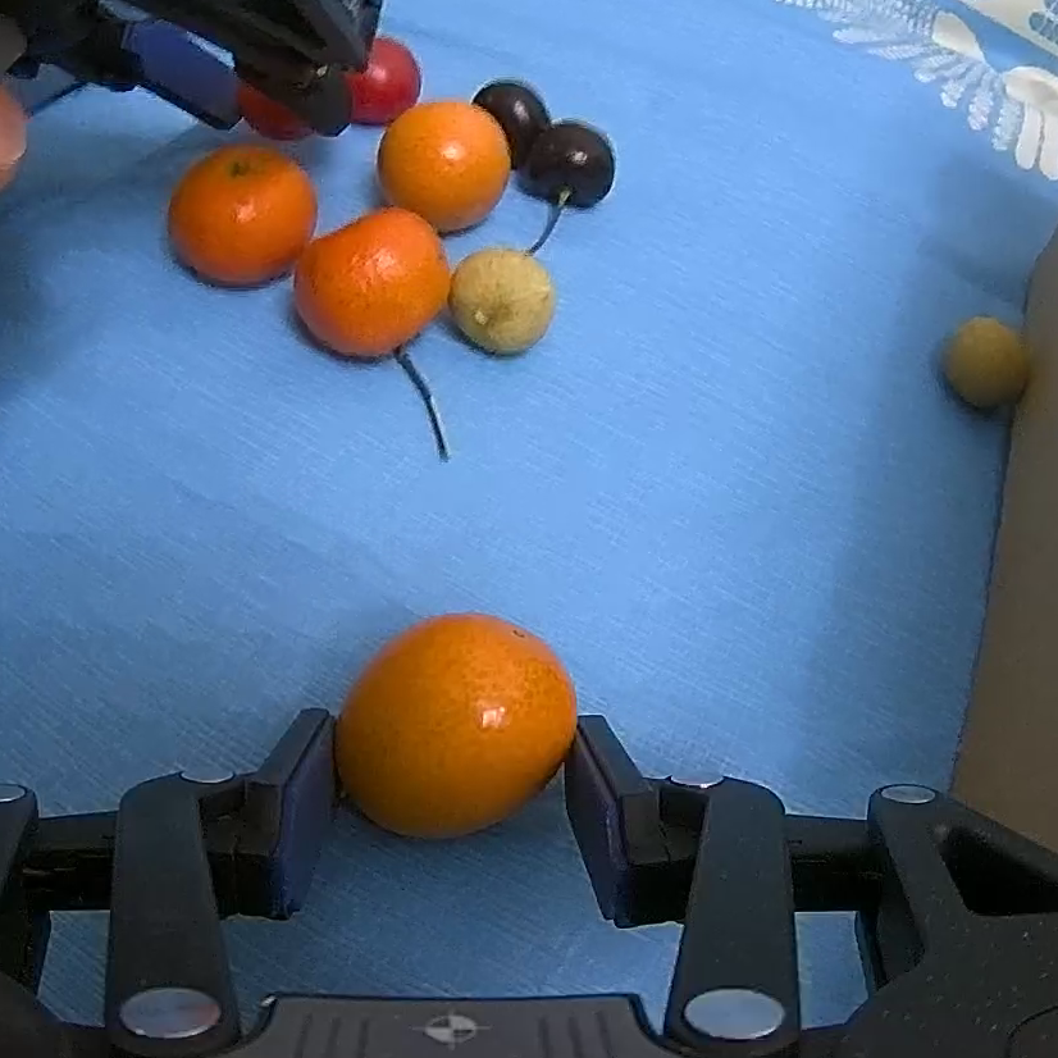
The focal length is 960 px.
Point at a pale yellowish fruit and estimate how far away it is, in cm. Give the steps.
Pixel: (504, 299)
Opposite edges: (449, 293), (555, 311)
Span in pixels = √((555 − 449)² + (311 − 293)²) = 108 px
Actual span ≈ 2.6 cm
Distance from the camera = focal length × actual span ÷ span in pixels = 960 × 2.6 ÷ 108 = 23.1 cm
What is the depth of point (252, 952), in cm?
14.5
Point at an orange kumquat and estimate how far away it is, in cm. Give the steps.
Pixel: (455, 725)
Opposite edges: (373, 824), (533, 635)
Span in pixels = √((533 − 373)² + (824 − 635)²) = 248 px
Actual span ≈ 3.5 cm
Distance from the camera = focal length × actual span ÷ span in pixels = 960 × 3.5 ÷ 248 = 13.5 cm
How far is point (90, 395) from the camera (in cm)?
21.7
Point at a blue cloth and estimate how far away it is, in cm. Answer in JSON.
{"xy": [209, 472], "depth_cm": 20.9}
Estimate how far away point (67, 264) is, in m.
0.24
